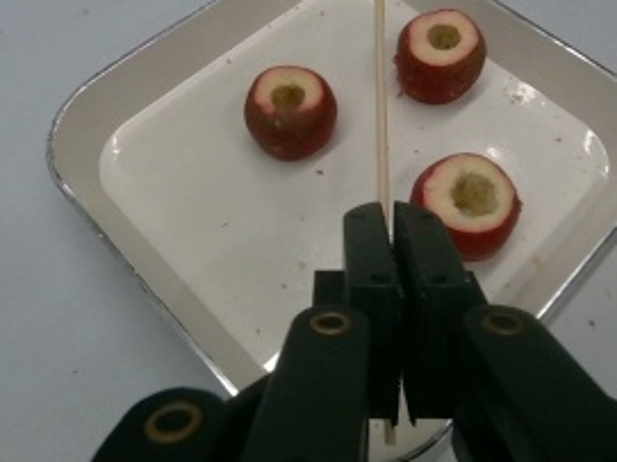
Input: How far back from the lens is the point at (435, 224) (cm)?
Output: Approximately 9.1 cm
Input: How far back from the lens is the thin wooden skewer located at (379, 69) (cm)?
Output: Approximately 17.6 cm
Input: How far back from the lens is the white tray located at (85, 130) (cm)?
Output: Approximately 16.4 cm
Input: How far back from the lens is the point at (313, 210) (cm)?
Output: Approximately 15.6 cm
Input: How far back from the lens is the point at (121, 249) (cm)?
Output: Approximately 14.1 cm
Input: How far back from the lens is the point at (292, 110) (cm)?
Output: Approximately 15.0 cm
